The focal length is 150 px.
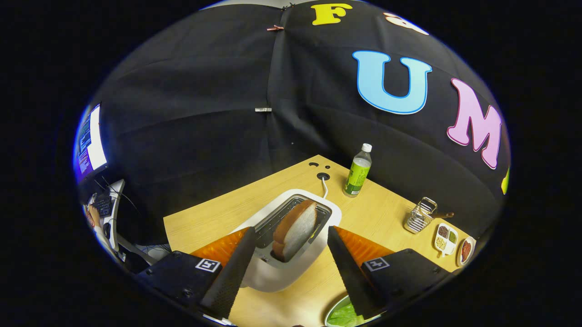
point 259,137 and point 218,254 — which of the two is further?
point 259,137

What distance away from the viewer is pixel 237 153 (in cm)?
78.7

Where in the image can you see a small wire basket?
(419, 215)

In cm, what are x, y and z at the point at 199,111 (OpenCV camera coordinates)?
(-43.7, -30.5, 53.4)

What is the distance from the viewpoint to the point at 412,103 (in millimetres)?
359

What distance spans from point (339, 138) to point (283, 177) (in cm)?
34.1

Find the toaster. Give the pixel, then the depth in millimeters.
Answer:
[291, 254], 155 millimeters

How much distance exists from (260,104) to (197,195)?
684 mm

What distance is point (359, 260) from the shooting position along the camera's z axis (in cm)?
7.5

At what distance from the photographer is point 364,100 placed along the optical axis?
0.50 m

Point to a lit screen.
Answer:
[91, 143]

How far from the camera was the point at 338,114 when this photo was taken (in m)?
0.62

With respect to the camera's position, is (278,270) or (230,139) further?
(230,139)

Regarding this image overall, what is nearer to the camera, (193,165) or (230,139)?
(193,165)

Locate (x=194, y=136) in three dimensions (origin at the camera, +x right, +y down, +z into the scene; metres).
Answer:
(-0.467, -0.177, 0.563)

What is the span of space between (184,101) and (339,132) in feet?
2.42

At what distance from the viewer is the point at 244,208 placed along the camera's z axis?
42.4cm

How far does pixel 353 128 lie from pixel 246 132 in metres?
0.56

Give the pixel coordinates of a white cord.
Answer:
(324, 185)

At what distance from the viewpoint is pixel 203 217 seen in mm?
364

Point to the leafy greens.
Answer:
(347,315)

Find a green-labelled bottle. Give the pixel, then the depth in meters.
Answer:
(357, 170), 0.437 meters

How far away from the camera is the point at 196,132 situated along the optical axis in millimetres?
565
